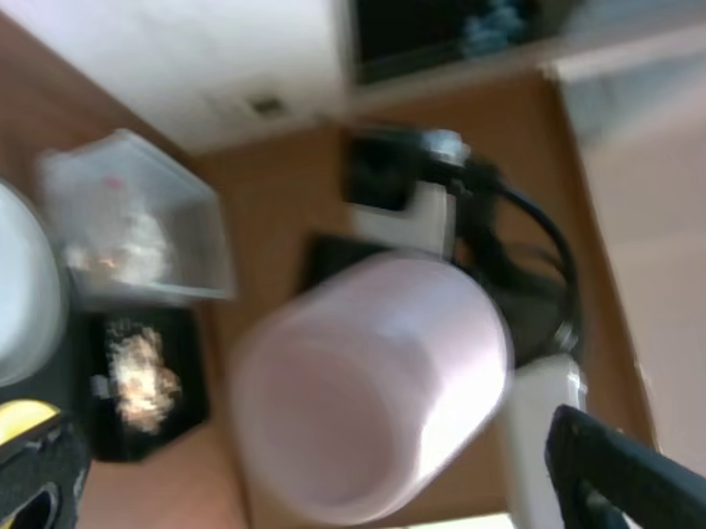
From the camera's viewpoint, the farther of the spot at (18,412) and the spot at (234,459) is the spot at (234,459).
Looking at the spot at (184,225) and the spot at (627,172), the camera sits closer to the spot at (184,225).
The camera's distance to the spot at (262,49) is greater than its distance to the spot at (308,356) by 0.589 m.
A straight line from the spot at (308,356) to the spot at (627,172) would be 1.493 m long.
